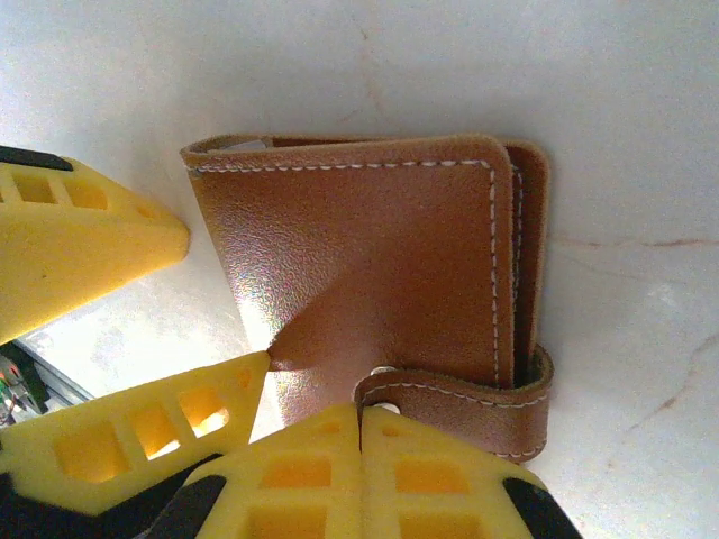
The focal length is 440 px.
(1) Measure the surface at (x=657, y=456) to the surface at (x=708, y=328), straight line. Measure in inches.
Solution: 1.3
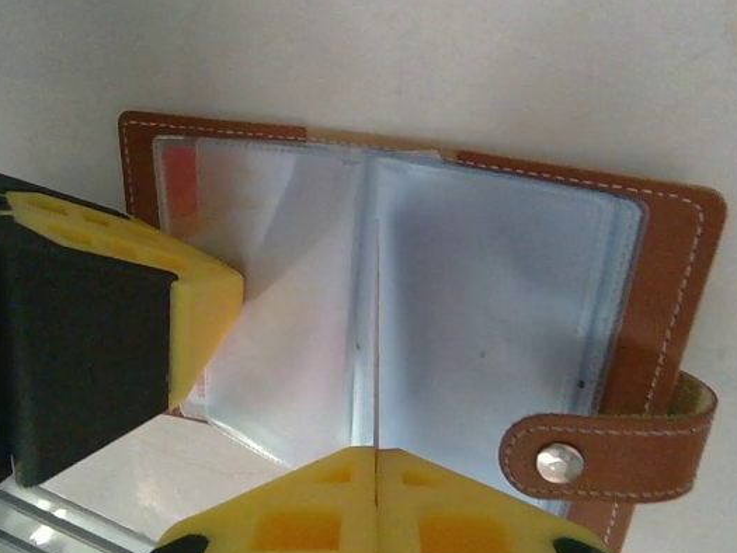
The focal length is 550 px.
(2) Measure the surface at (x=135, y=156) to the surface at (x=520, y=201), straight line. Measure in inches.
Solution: 4.3
